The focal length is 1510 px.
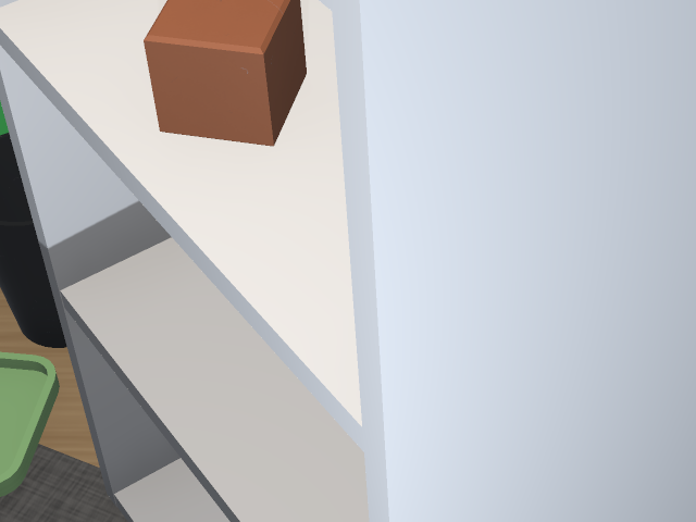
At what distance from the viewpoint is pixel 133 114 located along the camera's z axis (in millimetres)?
523

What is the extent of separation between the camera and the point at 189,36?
1.590ft

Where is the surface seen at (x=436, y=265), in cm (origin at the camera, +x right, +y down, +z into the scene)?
(2.2, 0.1, 37.4)

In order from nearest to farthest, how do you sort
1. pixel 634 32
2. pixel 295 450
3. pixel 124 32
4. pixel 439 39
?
pixel 439 39 → pixel 634 32 → pixel 124 32 → pixel 295 450

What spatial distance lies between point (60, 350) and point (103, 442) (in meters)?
0.132

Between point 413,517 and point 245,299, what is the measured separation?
0.082 metres

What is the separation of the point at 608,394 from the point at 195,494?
14.22 inches

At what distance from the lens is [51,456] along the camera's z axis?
2.673 feet

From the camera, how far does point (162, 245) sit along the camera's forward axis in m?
0.694

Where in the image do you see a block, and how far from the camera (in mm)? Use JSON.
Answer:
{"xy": [226, 67], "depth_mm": 486}

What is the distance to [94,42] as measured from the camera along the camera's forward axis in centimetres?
55.4

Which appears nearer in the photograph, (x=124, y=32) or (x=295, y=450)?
(x=124, y=32)

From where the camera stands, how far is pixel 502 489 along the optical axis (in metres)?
0.459

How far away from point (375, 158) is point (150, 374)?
320 mm

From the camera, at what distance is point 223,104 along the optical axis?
1.631 feet

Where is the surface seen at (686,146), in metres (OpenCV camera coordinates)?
(0.092, -0.031, 0.408)

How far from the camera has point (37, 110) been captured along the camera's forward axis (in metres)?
0.612

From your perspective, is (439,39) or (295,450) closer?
(439,39)
